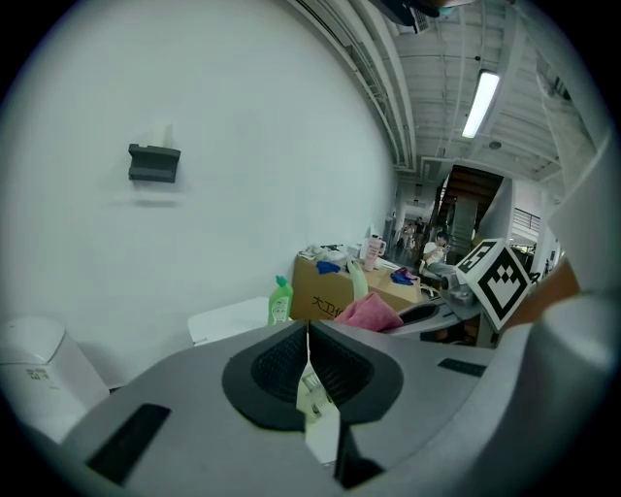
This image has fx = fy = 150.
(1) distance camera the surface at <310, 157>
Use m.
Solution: 0.851 metres or so.
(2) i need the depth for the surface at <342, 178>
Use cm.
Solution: 120.1 centimetres or so.
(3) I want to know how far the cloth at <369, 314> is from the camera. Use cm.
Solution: Roughly 16.5 centimetres.
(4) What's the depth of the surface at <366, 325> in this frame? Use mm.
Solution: Maybe 158 millimetres.
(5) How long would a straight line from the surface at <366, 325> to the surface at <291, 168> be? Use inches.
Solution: Somewhere around 33.3 inches.
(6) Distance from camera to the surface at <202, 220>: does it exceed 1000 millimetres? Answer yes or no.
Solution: no
